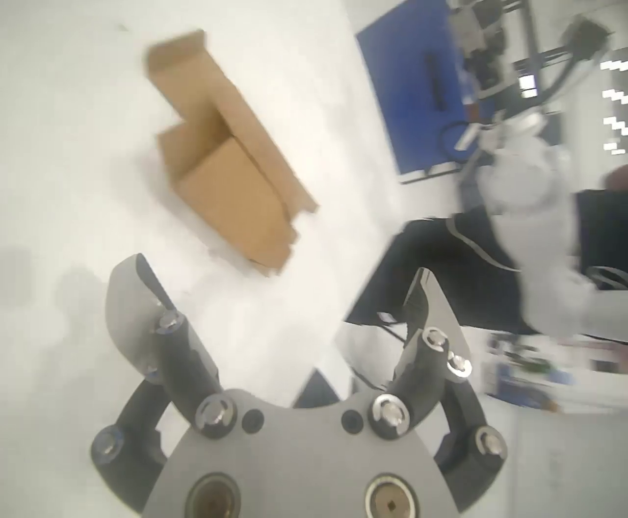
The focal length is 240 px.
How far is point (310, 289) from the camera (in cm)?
32.8
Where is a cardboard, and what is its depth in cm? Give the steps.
Location: (223, 162)
Endpoints: (149, 49), (286, 260)
Size in the image = √((286 - 149)² + (260 - 49)²) = 252 px
Real size ≈ 22.8 cm
Distance from the camera = focal length · real size / size in the image = 240 · 22.8 / 252 = 21.7 cm
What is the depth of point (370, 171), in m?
0.477
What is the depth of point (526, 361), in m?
4.188
